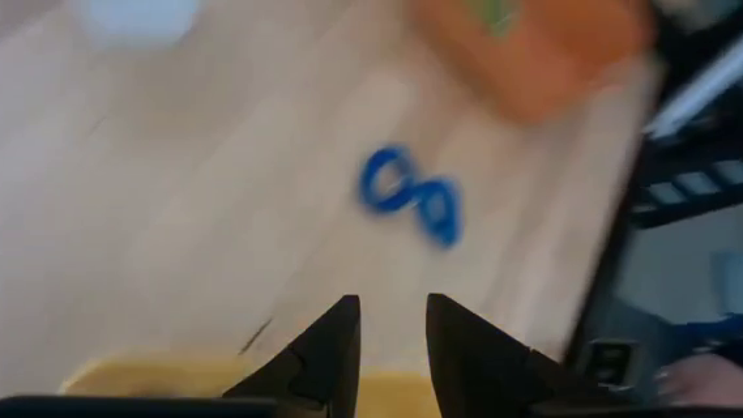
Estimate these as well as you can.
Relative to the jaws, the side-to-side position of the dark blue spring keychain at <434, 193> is 6.7 centimetres right.
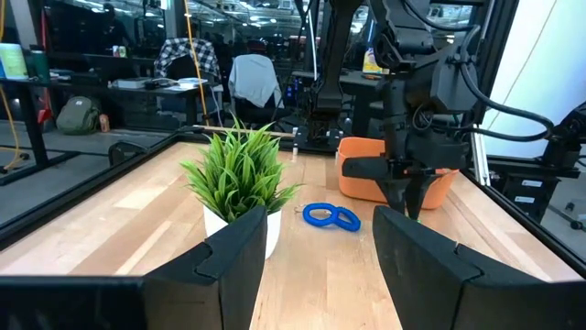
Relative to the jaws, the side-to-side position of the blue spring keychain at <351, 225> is 7.2 centimetres right.
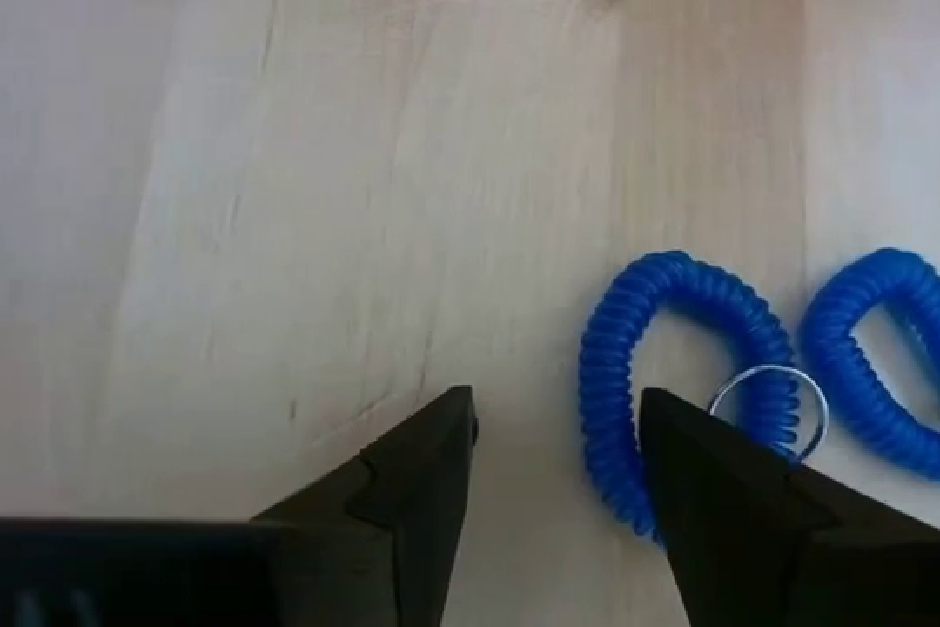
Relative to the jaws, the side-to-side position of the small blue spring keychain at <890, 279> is 7.3 centimetres right.
